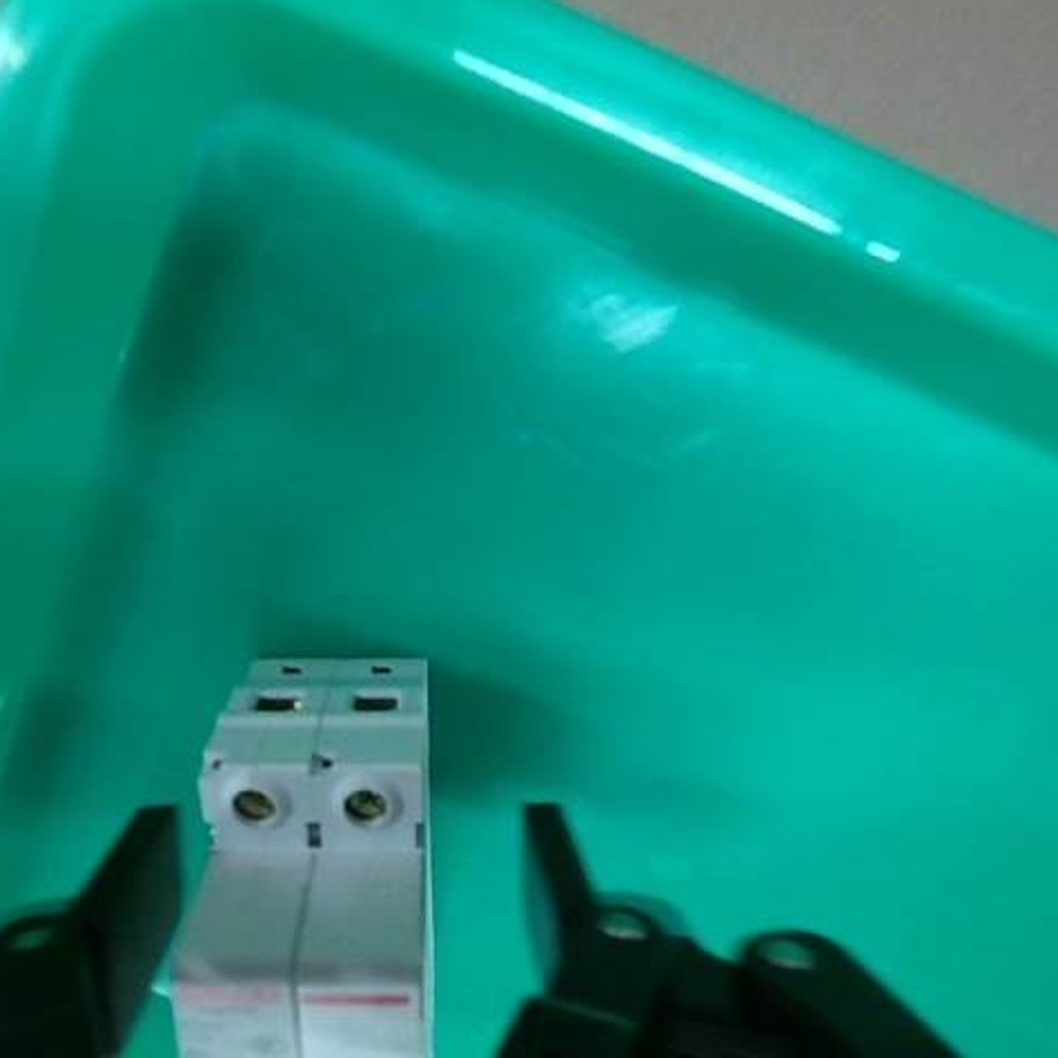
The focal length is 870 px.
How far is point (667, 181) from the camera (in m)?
0.126
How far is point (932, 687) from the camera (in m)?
0.171
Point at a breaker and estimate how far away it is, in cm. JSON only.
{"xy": [315, 860], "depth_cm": 13.4}
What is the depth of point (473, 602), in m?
0.170
